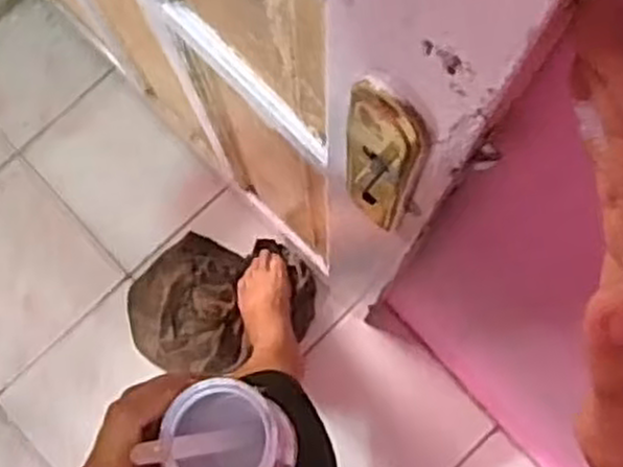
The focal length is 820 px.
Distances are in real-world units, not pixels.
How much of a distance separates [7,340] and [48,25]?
566mm

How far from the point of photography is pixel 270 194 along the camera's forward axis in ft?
4.505

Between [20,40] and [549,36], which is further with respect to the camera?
[20,40]

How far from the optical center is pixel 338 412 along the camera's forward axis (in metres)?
1.382

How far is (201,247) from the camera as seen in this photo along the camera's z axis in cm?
141.7

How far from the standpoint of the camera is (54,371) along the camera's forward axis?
1.407m

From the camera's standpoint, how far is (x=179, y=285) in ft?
4.550

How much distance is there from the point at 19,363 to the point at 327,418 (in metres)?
0.540

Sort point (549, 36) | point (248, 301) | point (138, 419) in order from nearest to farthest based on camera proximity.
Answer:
point (549, 36) < point (138, 419) < point (248, 301)

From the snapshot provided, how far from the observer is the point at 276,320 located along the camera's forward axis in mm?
1304

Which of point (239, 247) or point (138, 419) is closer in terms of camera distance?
point (138, 419)

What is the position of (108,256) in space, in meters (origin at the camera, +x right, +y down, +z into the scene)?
(-0.356, 0.040, 1.430)

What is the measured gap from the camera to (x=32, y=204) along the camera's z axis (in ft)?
4.770

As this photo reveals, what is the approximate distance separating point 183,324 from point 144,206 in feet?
0.777

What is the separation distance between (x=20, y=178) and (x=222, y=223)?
0.376m

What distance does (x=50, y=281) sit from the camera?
143.0cm

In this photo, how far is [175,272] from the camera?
1.397m

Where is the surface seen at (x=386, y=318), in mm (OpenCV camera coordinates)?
(125, 142, 1373)

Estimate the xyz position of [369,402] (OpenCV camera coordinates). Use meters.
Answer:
(0.097, 0.284, 1.377)

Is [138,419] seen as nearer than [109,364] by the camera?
Yes

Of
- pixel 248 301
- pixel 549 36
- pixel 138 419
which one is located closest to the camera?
pixel 549 36

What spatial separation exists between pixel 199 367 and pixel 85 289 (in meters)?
0.253

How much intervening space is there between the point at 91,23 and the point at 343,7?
1.044 metres
